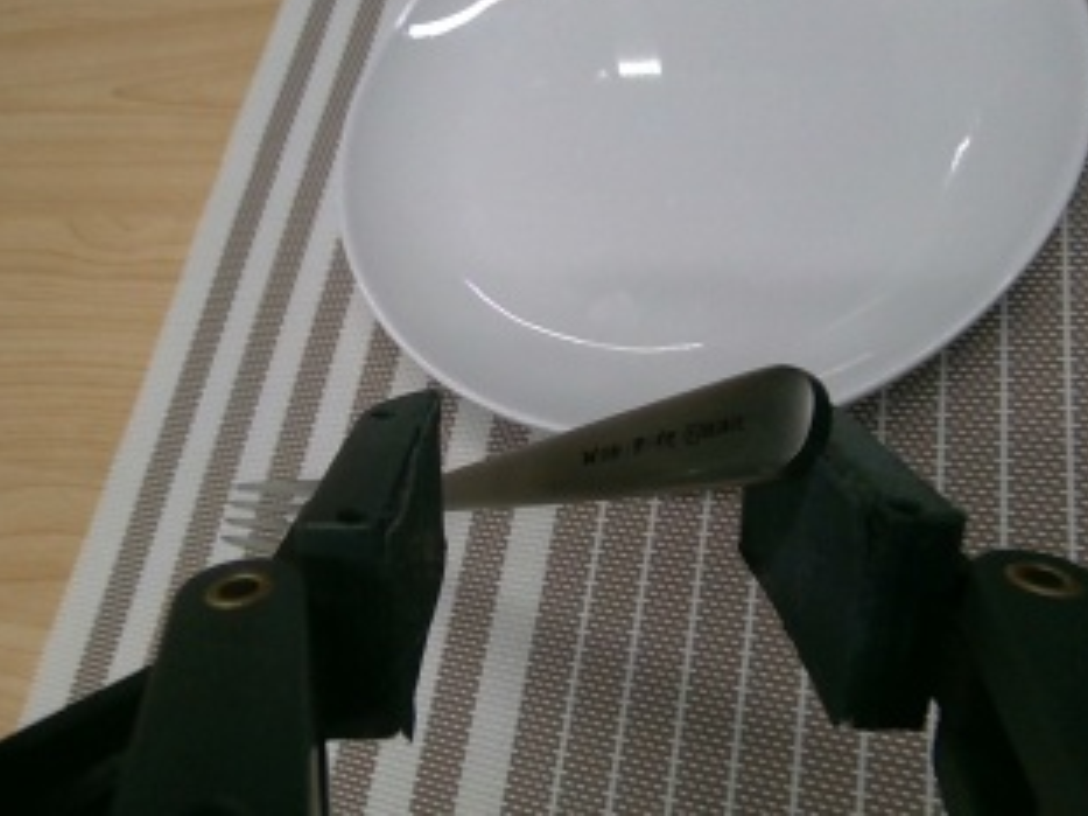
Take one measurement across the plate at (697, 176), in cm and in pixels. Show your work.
Real size ≈ 18.6 cm
Edges: (344, 203), (1065, 203)
Size in pixels = 1065 - 344 = 721 px
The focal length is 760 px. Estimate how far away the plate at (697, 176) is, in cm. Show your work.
Depth = focal length * real size / size in pixels = 760 * 18.6 / 721 = 19.6 cm
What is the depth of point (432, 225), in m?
0.229
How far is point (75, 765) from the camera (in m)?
0.063
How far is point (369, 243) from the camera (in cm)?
22.3
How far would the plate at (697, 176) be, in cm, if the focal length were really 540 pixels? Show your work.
Depth = focal length * real size / size in pixels = 540 * 18.6 / 721 = 13.9 cm
